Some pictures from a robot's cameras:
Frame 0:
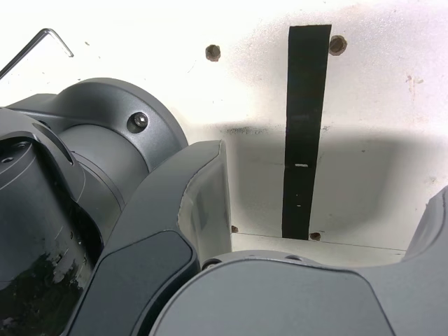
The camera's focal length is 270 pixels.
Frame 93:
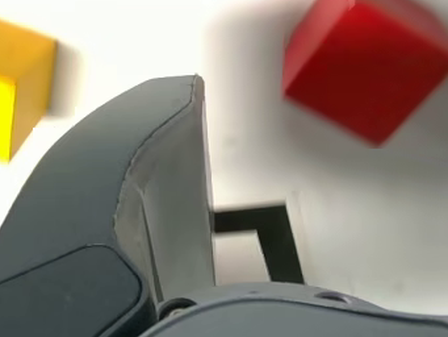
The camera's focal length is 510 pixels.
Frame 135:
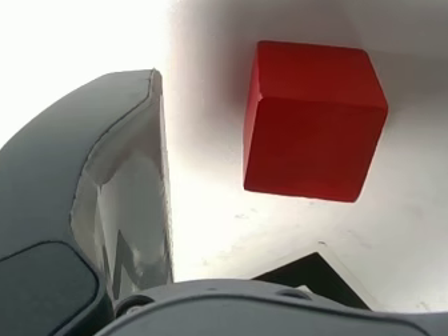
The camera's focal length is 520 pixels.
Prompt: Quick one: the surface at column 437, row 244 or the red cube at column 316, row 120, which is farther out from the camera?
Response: surface at column 437, row 244

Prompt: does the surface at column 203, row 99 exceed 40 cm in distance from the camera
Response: nope

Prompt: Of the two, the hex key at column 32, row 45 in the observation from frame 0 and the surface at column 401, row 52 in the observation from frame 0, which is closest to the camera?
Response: surface at column 401, row 52 in the observation from frame 0

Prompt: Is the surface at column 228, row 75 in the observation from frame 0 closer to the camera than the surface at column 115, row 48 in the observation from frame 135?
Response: yep

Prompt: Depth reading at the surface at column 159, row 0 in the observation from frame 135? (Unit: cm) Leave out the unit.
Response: 18.3

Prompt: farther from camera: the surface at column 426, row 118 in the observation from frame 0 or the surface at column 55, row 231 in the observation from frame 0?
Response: surface at column 426, row 118 in the observation from frame 0

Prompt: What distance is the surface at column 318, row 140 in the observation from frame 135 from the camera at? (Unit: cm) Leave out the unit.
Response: 17.3

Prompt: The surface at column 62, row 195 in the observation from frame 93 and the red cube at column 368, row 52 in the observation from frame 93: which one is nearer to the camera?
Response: surface at column 62, row 195 in the observation from frame 93

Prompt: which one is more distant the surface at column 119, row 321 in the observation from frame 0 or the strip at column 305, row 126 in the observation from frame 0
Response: strip at column 305, row 126 in the observation from frame 0

